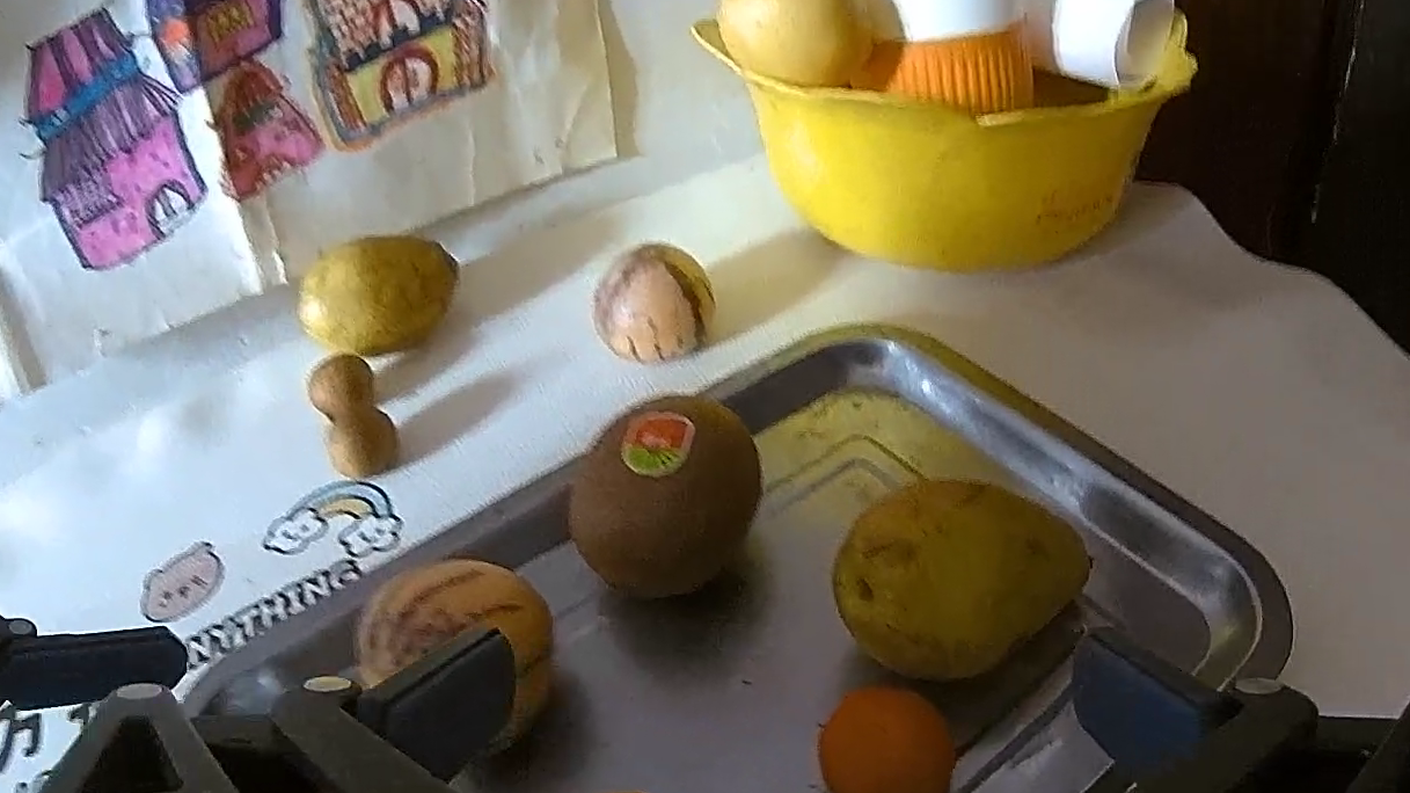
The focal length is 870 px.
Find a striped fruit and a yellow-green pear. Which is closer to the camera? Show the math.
Striped fruit: pixel (654, 319), depth ≈ 32.1 cm
Yellow-green pear: pixel (952, 576), depth ≈ 20.0 cm
Compare the depths: 20.0 < 32.1
Closer: yellow-green pear
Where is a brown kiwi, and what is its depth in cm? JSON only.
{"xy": [665, 495], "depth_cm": 23.1}
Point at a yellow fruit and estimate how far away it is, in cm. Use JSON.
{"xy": [379, 292], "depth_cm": 32.7}
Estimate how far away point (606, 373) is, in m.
0.339
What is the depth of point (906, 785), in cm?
18.7
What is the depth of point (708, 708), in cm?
23.0
